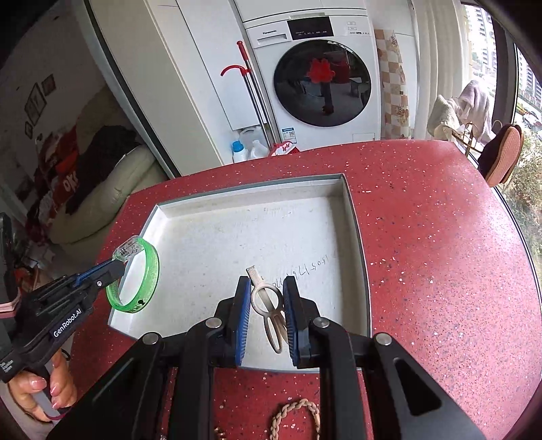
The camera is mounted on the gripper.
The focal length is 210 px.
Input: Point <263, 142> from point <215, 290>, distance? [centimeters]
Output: Roughly 107.2 centimeters.
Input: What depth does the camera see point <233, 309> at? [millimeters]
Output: Roughly 84 millimeters.
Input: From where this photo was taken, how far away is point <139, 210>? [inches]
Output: Roughly 15.7 inches.
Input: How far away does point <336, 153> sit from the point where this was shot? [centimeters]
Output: Roughly 31.9 centimeters.
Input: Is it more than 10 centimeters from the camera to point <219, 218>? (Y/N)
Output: Y.
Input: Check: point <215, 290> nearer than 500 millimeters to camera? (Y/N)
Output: Y.
